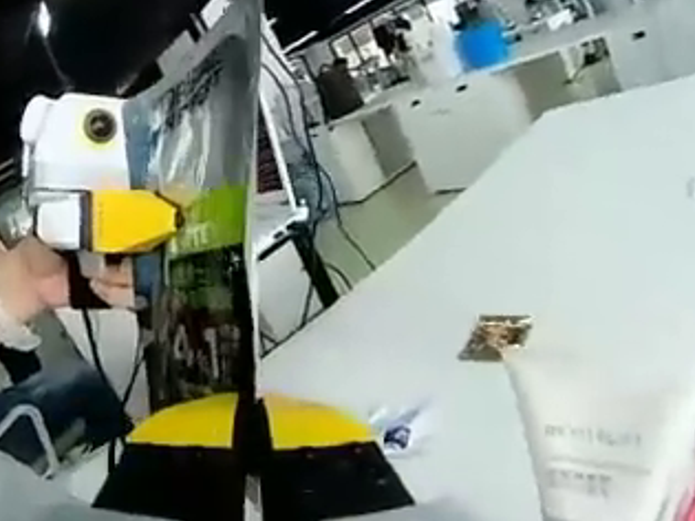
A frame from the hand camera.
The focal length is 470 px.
1. Between the white tube at pixel <592, 455> and the thin flat printed card at pixel <497, 338>, what's closest to the camera?
the white tube
2. Point <329, 82> farther than point <484, 78> by (centimetres)?
112.7 centimetres
3. depth of point <576, 25>
Measure in centimetres.
247.5 centimetres
4. I need to know which of point <369, 259> and point <219, 290> is farther from the camera.
point <369, 259>
5. how far apart the white tube at pixel <592, 455> and the thin flat printed card at pixel <497, 338>
Measure in centimetres.
32.6 centimetres
6. I want to know how far point <329, 82> is from point <576, 25>. Measure in centimetres.
201.8 centimetres
7. how far away is point <197, 464> from the camera in this shot
Measure in centimetres.
8.1 centimetres
